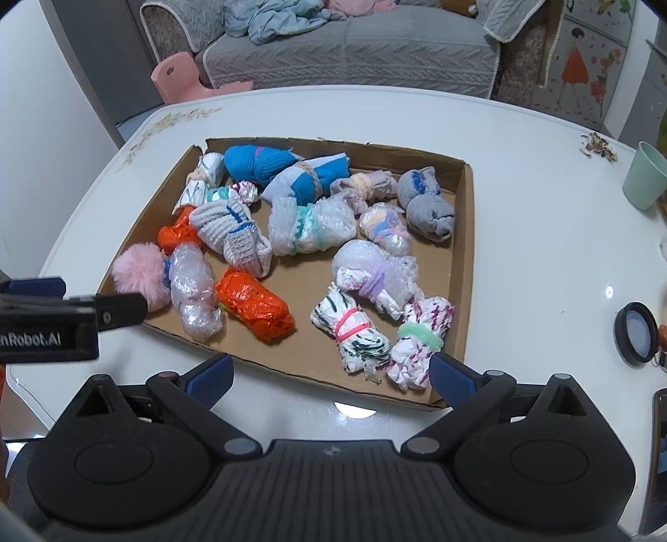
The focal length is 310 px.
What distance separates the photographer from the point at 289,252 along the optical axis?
0.869 feet

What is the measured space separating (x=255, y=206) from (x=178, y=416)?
10.64 inches

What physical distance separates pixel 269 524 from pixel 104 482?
1.31 inches

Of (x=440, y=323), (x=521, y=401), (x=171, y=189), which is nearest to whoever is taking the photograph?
(x=521, y=401)

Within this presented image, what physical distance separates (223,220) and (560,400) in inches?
10.55

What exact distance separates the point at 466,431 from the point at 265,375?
0.201 meters

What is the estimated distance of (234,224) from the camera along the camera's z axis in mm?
255

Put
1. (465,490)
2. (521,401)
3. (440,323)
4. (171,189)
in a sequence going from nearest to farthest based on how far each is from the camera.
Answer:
(465,490) < (521,401) < (440,323) < (171,189)

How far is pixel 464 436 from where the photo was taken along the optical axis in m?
0.062

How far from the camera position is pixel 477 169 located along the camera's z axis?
0.317 meters

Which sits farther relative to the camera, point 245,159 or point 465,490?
point 245,159

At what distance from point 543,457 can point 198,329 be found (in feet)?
0.785

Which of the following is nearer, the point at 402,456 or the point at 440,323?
the point at 402,456

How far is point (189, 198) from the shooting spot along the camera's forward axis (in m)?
0.288

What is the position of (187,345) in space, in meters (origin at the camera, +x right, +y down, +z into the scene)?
(-0.135, 0.047, 0.251)

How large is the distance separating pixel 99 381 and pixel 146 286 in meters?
0.195

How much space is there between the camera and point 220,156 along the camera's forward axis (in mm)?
313

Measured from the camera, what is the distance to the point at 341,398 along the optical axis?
0.736 feet

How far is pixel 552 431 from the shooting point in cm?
5.4

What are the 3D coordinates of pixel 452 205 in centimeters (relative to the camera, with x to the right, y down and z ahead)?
(11.4, -8.8, 28.7)

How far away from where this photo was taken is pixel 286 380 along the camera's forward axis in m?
0.236

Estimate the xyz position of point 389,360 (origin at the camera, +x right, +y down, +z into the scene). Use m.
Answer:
(0.036, 0.048, 0.218)

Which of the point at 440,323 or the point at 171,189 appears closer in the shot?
the point at 440,323
